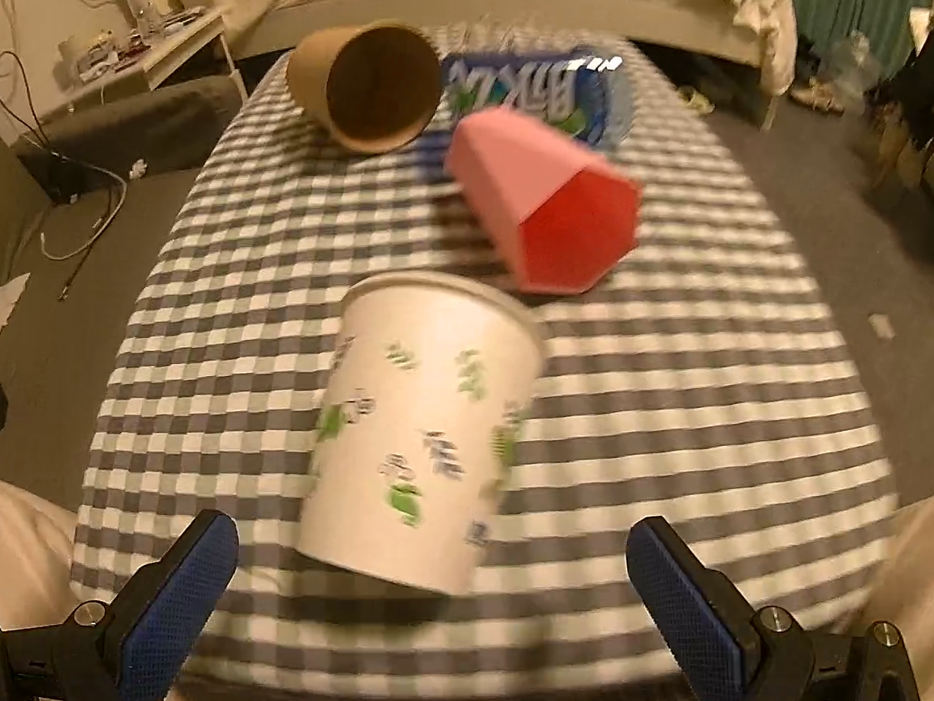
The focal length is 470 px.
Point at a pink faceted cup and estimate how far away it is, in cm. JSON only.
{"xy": [545, 198], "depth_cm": 16.0}
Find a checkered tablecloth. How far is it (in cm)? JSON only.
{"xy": [701, 403], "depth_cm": 17.4}
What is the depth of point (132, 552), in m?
0.158
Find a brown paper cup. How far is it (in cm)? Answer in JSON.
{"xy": [367, 88], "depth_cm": 28.4}
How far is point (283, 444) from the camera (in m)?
0.180
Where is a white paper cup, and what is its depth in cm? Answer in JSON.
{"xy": [424, 430], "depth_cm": 11.6}
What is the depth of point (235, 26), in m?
1.016
